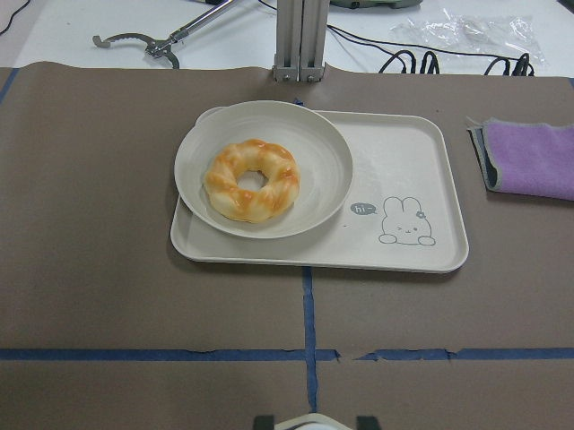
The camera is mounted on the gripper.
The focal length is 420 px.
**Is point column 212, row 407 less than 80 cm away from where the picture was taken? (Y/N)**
Y.

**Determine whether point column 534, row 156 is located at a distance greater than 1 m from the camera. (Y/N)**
N.

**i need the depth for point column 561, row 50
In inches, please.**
About 32.4 in.

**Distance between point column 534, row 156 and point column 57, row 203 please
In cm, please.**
About 55.3 cm.

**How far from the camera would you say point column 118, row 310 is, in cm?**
About 39.2 cm.

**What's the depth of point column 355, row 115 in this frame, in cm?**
About 53.9 cm.

